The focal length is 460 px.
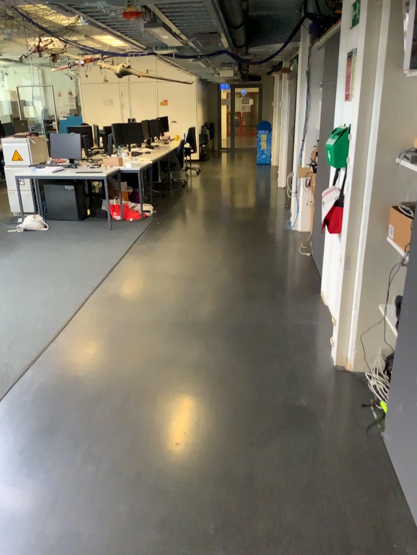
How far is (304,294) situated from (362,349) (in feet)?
4.00

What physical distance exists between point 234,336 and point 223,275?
1.20 metres

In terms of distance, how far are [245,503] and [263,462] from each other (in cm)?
25

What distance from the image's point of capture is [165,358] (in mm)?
2992

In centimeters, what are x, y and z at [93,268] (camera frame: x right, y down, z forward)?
(-113, -3, 458)

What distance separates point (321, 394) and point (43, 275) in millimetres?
2955

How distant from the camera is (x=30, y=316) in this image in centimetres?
360

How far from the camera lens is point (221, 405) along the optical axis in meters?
2.51

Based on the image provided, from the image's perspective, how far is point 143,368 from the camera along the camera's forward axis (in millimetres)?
2873

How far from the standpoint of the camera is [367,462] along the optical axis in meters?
2.10

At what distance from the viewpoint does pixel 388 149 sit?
2.30m

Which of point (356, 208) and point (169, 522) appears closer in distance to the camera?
point (169, 522)

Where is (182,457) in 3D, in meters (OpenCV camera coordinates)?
(-0.12, 0.86, 2.13)

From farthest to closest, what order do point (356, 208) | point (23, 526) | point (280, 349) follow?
point (280, 349) → point (356, 208) → point (23, 526)

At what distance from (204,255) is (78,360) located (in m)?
2.23

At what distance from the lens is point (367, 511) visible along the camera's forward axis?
1.84 meters

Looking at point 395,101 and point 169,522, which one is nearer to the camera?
point 169,522

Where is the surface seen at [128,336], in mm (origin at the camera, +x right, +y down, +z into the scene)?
(-565, 461, 3283)

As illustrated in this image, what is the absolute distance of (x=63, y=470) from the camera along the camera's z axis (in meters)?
2.06

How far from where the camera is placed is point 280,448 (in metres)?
2.18

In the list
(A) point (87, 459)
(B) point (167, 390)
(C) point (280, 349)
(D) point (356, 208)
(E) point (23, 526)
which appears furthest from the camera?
(C) point (280, 349)

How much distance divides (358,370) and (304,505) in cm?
110
